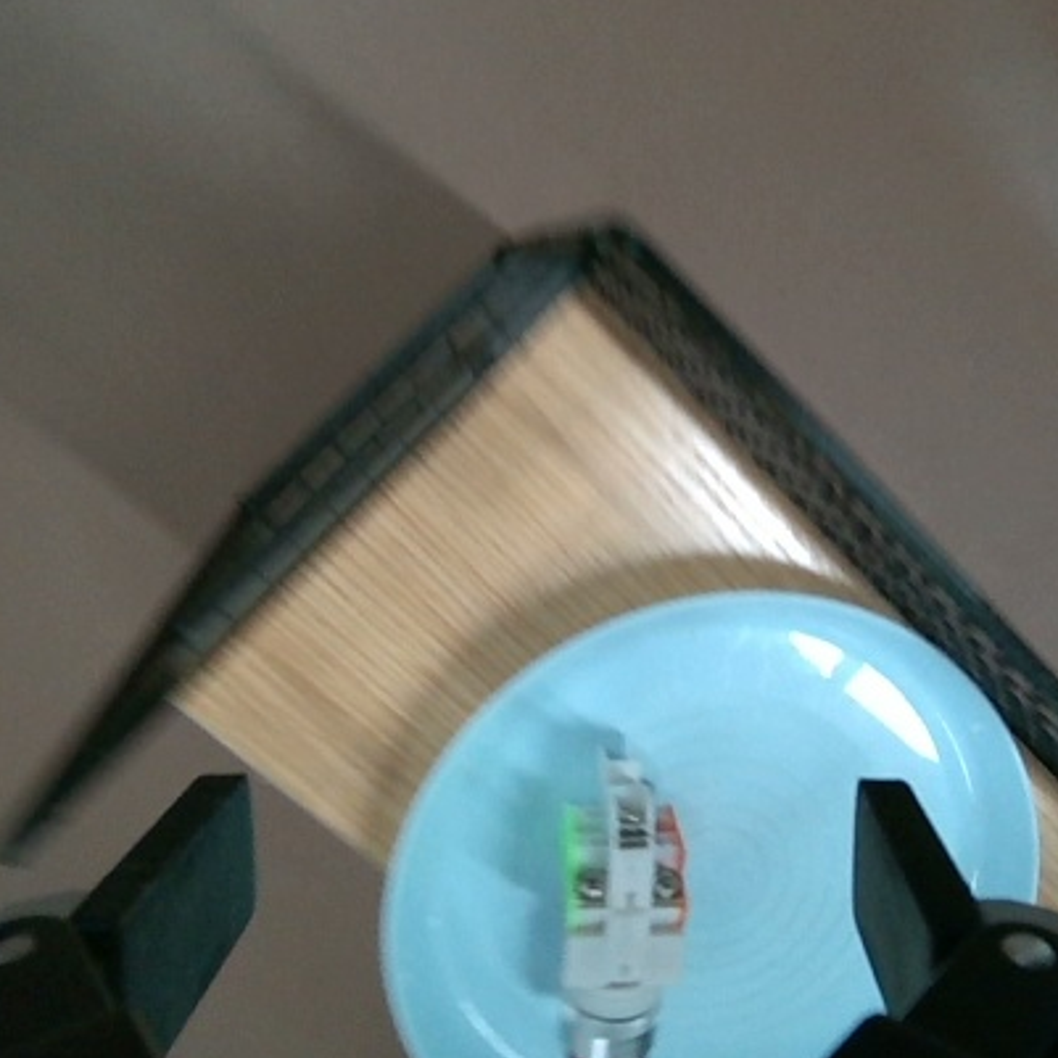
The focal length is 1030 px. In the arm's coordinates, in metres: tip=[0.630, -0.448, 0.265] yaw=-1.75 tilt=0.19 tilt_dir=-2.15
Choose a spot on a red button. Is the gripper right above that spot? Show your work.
Red button: pixel (623, 903)
Spot straight below the gripper: (506, 620)
Error right in the picture ≈ 0.028 m
Error up in the picture ≈ -0.077 m
Picture right, in the arm's axes = (cos(yaw), sin(yaw)) = (cos(-1.75), sin(-1.75)) = (-0.178, -0.984)
Picture up, in the arm's axes = (-sin(yaw), cos(yaw)) = (0.984, -0.178)
Move = error right × picture right + error up × picture up = 0.028 × (-0.178, -0.984) + (-0.077) × (0.984, -0.178) = (-0.081, -0.014) m
Target = tip + move = (0.630, -0.448) + (-0.081, -0.014) = (0.549, -0.462) m
Distance to move = √((-0.081)² + (-0.014)²) = 0.082 m
Lined up (within 0.02 m)? 0.082 ≥ 0.02, so no
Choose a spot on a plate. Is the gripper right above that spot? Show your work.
Plate: pixel (821, 729)
Spot straight below the gripper: (506, 620)
Error right in the picture ≈ 0.087 m
Error up in the picture ≈ -0.036 m
Picture right, in the arm's axes = (cos(yaw), sin(yaw)) = (cos(-1.75), sin(-1.75)) = (-0.178, -0.984)
Picture up, in the arm's axes = (-sin(yaw), cos(yaw)) = (0.984, -0.178)
Move = error right × picture right + error up × picture up = 0.087 × (-0.178, -0.984) + (-0.036) × (0.984, -0.178) = (-0.051, -0.079) m
Target = tip + move = (0.630, -0.448) + (-0.051, -0.079) = (0.579, -0.527) m
Distance to move = √((-0.051)² + (-0.079)²) = 0.094 m
Lined up (within 0.02 m)? 0.094 ≥ 0.02, so no
